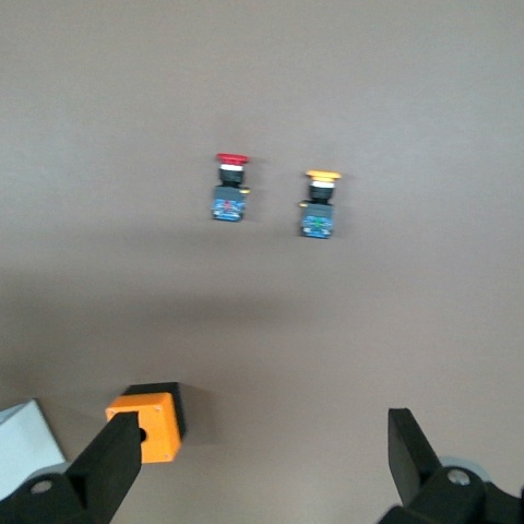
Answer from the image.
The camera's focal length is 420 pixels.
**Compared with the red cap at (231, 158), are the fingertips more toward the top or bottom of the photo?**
The fingertips are closer to the bottom edge than the red cap at (231, 158).

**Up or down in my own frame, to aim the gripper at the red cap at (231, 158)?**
It's up in the gripper's frame.

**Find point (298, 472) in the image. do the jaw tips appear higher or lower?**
The jaw tips are higher in the image.

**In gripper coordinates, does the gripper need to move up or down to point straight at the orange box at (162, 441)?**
Shift down.

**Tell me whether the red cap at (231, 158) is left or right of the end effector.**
My answer: left.

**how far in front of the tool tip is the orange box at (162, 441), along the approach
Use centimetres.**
That'd be 33.7 cm.

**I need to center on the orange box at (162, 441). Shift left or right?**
left

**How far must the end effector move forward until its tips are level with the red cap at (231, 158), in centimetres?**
Looks like 34.0 cm.

